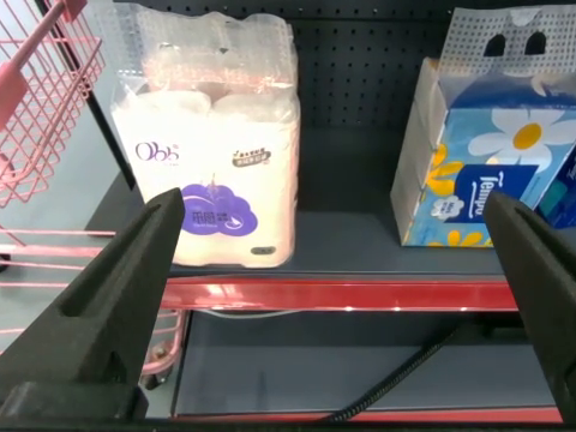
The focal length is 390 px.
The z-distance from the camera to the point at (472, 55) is 34 cm.
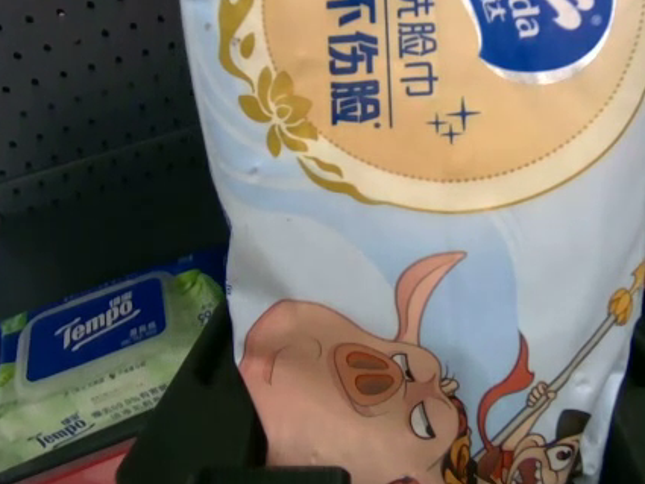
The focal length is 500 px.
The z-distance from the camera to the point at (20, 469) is 36 cm.
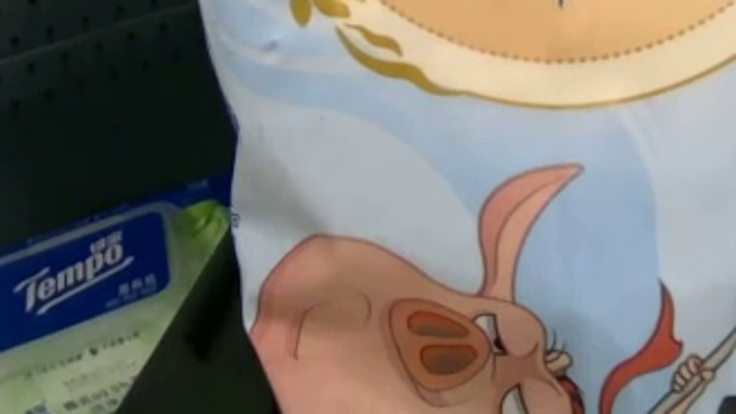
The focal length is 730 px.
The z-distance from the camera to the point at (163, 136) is 52 cm.
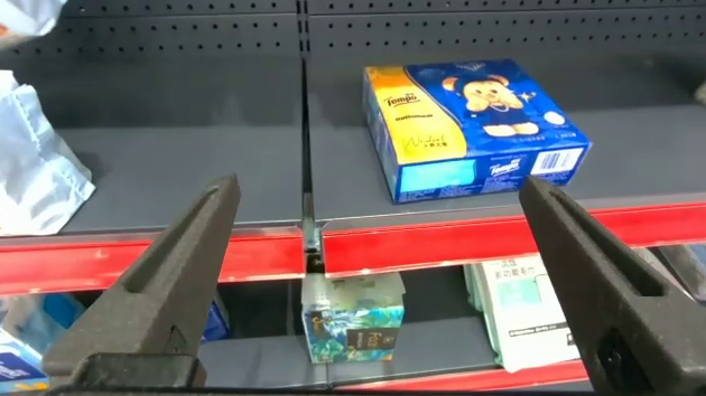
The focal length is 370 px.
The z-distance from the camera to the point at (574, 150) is 30 cm.
